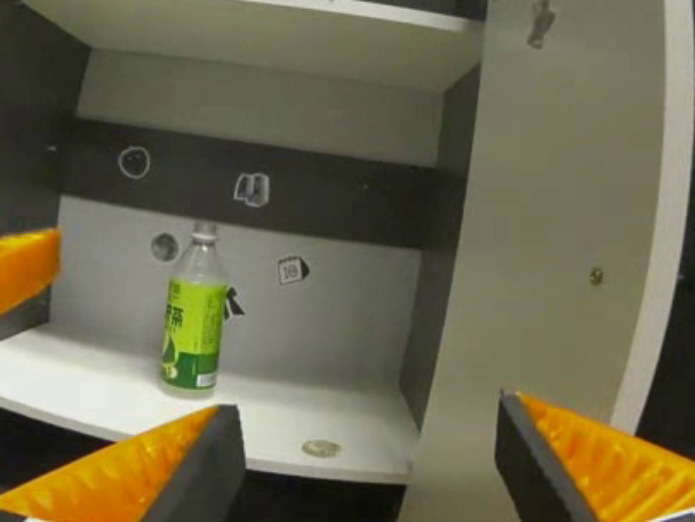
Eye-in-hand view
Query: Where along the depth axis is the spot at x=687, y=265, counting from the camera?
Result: 975 mm
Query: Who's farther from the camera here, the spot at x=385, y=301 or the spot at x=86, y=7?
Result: the spot at x=385, y=301
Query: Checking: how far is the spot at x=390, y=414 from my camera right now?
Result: 578 mm
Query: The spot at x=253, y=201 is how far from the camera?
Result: 634 mm
